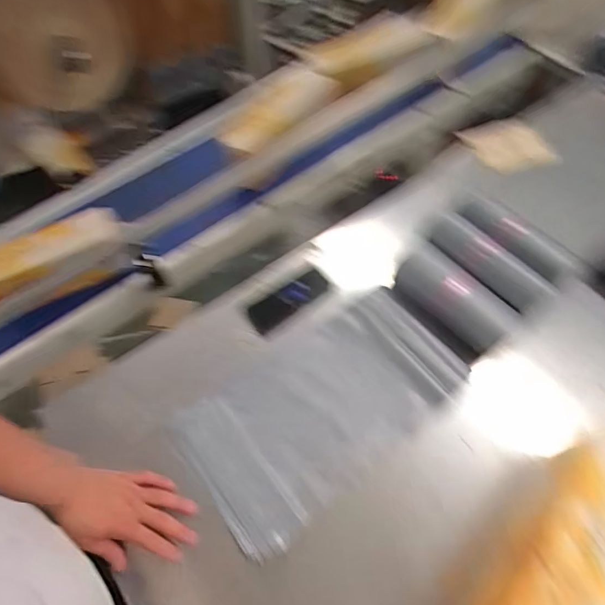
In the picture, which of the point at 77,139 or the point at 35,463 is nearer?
the point at 35,463

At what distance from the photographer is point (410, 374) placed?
720 millimetres

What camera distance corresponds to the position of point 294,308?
2.600 ft

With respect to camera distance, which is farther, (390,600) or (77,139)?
(77,139)

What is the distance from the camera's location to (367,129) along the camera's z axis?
118.3 cm

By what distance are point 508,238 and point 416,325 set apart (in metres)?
0.225

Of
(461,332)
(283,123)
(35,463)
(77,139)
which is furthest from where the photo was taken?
(77,139)

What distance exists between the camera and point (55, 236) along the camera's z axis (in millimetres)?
965

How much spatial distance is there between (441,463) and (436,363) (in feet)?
0.517

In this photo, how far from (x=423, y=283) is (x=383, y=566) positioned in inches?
17.74

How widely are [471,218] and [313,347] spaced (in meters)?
0.367

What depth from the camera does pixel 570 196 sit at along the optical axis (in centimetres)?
116.7

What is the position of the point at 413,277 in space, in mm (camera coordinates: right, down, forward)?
(196, -44, 791)

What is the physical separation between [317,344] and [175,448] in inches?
10.99

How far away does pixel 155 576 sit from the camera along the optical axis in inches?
22.79

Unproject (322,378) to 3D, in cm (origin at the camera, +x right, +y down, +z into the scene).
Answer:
(3.2, 12.5, 72.1)

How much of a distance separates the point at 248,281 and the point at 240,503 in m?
0.389

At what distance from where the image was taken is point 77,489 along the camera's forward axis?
54.9cm

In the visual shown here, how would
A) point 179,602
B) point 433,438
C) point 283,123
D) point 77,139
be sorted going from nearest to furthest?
point 179,602, point 433,438, point 283,123, point 77,139

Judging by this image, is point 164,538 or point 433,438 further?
point 433,438

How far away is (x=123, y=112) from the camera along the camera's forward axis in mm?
1926

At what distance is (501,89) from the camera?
4.238 ft

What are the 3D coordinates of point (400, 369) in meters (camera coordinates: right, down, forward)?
(0.160, 0.111, 0.726)
